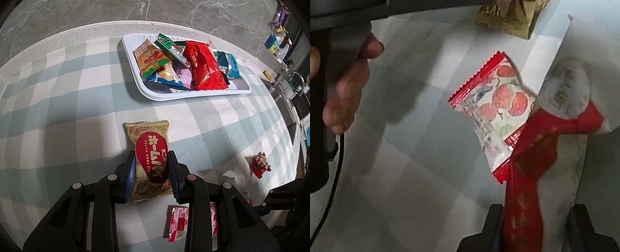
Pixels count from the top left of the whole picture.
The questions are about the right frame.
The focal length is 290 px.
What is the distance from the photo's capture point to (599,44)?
10.1 centimetres

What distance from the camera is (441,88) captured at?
0.682 feet

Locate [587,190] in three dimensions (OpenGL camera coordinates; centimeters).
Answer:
(5.6, -3.0, -12.1)

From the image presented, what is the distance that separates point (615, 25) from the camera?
137mm

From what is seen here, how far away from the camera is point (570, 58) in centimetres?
10.3

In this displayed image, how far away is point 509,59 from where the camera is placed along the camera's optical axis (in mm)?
176

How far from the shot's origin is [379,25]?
1.043ft

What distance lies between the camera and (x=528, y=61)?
167mm

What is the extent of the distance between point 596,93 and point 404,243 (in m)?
0.159

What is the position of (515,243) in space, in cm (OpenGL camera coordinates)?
(1.9, -4.7, -10.5)

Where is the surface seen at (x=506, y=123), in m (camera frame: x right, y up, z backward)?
(0.021, 0.001, -0.146)

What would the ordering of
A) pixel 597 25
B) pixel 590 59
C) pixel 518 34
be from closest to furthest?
pixel 590 59
pixel 597 25
pixel 518 34

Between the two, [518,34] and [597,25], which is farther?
[518,34]

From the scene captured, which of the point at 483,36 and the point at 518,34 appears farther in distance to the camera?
the point at 483,36

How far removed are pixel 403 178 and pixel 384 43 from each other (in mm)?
157

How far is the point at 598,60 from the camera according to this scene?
0.098 metres

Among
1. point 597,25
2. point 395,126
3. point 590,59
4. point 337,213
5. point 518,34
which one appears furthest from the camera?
point 337,213

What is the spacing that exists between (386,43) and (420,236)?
7.87 inches

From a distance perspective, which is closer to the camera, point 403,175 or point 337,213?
point 403,175

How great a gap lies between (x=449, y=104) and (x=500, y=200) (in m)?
0.079

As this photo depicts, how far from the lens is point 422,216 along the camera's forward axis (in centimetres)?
18.1

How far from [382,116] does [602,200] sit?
0.194 metres
